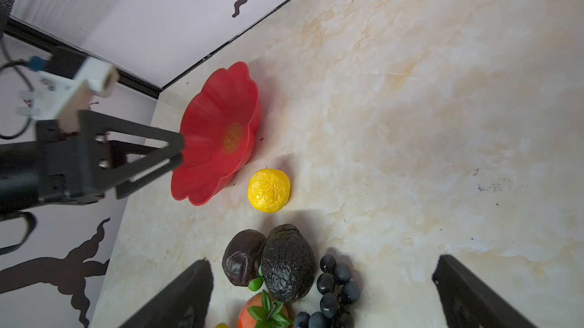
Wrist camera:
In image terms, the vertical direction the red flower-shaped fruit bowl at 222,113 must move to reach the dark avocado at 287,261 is down.
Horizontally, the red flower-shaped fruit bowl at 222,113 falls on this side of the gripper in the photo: left
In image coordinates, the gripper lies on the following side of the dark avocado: right.
